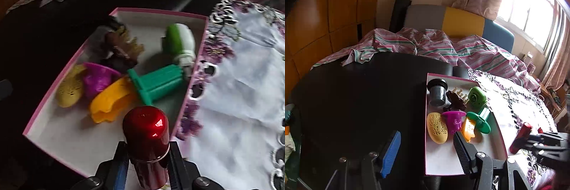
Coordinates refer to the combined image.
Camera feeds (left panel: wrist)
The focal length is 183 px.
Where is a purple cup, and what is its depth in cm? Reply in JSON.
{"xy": [97, 77], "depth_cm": 23.6}
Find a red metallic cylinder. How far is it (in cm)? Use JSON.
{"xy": [147, 137], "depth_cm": 9.5}
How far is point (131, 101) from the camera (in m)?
0.24
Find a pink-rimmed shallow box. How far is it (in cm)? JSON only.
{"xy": [52, 90], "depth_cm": 25.0}
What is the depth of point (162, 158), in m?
0.10
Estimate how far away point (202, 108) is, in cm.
23.0
